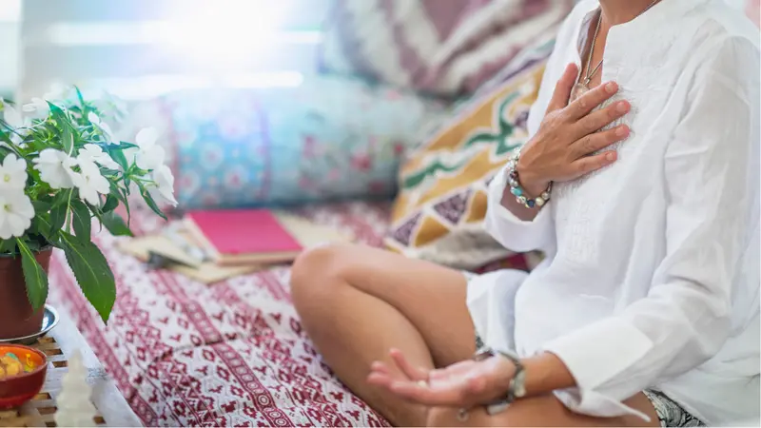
Find the distance between the beaded bracelet at (519, 188) and the camera. Measure in cm. 218 cm
depth of the pink notebook
Measure in cm. 279 cm
Does the camera see point (380, 58) at a greater distance than the yellow patterned cushion at (461, 178)? Answer yes or no. yes
What's the camera depth reading for the patterned throw pillow at (287, 141) (cm)? 295 cm
what is distance of point (674, 127) to the camera
Measure in cm. 198 cm
From the camera, how far is point (341, 99) (cm)? 304 cm
Camera-to-point (476, 264) range (cm)? 262 cm
